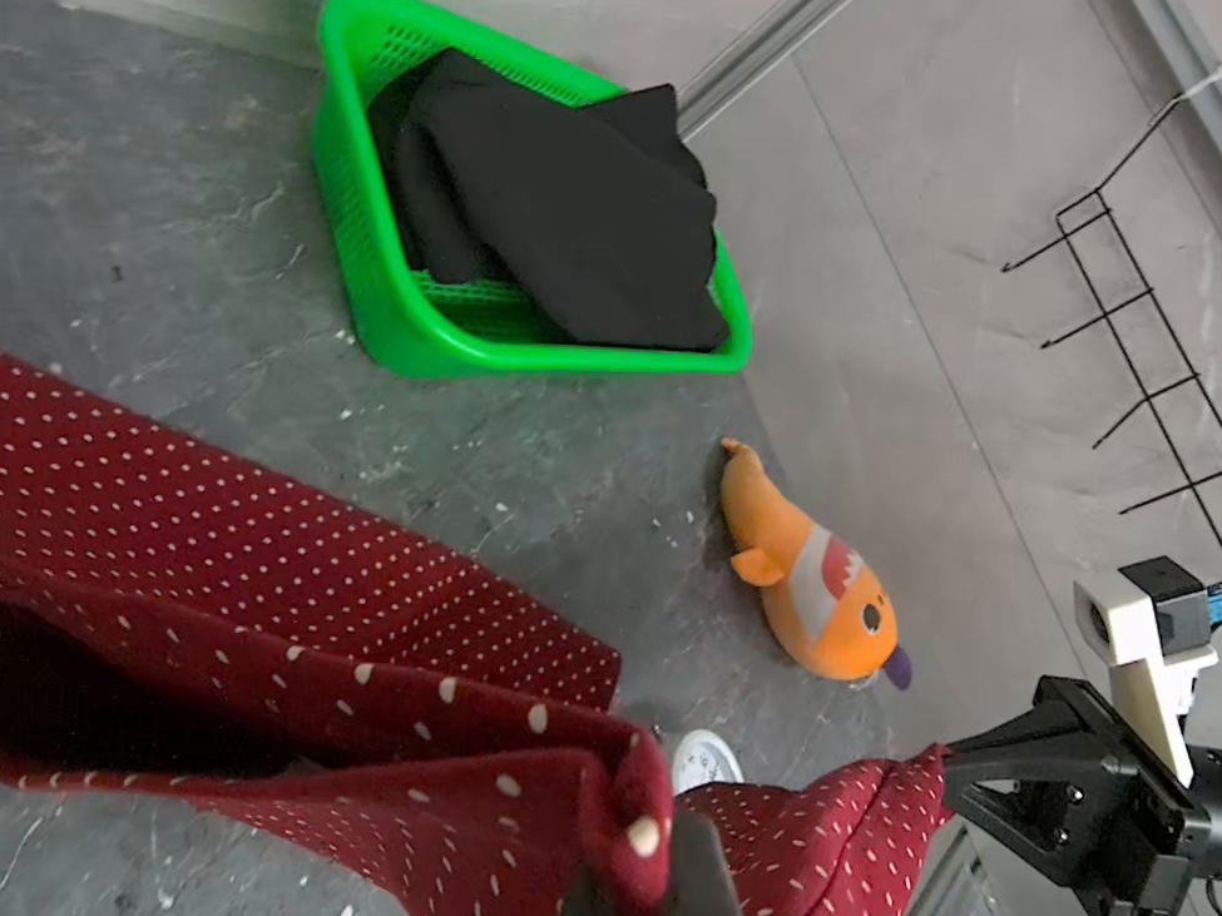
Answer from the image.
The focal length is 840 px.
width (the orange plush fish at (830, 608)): 8.3 centimetres
